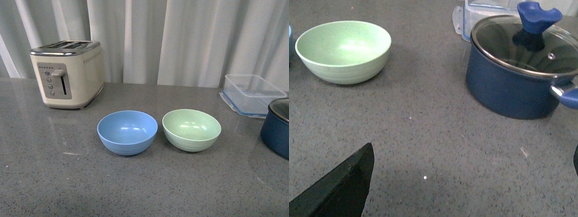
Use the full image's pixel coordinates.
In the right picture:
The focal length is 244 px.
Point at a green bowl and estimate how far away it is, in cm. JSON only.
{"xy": [342, 51], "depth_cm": 41.6}
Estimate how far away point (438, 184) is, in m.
0.264
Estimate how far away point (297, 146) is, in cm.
28.3
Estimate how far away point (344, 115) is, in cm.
32.5
